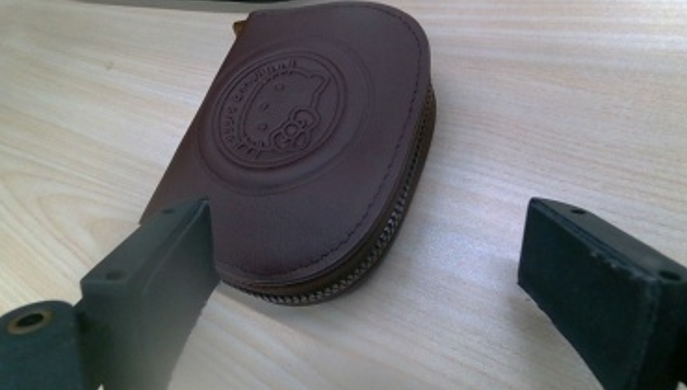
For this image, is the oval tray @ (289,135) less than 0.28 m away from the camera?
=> The camera can't see the oval tray from here.
What's the distance to the pouch @ (309,145) from the camera position (m)? A rough figure will do. Answer in a sentence.
=> I'd estimate 0.13 m.
Tell me how far into the scene the spot at (548,218) sits, measured from the camera. (in m) A rough figure will do. Answer in a sentence.
=> It's 0.08 m away.
